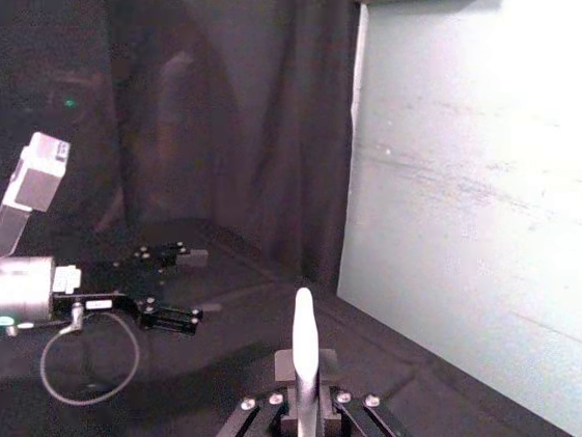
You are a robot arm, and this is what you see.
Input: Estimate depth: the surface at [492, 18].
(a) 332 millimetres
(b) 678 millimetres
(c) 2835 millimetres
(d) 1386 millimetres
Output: b
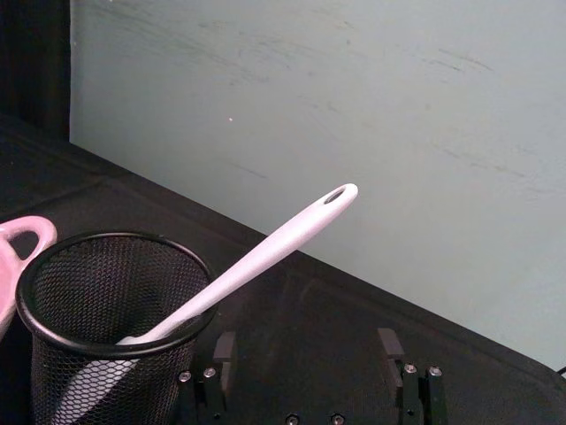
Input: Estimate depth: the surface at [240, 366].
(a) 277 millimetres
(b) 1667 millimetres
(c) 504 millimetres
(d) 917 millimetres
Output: a
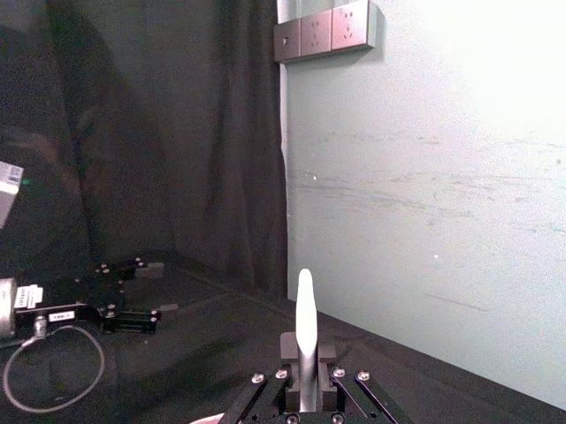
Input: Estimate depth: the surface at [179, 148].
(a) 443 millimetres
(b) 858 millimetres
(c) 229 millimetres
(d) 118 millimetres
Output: b
